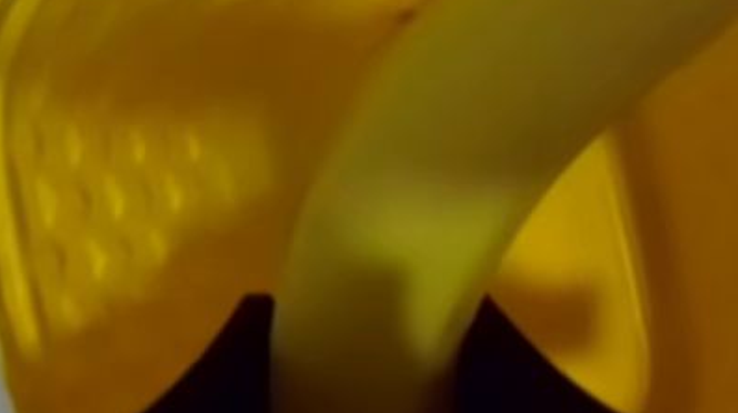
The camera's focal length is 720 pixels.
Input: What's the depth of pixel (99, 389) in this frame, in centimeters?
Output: 17.6
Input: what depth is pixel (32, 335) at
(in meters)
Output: 0.163
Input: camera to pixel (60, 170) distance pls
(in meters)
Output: 0.178
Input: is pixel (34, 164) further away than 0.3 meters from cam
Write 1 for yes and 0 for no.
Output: 0
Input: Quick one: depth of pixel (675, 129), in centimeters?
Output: 20.8
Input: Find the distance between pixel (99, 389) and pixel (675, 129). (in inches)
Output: 7.2
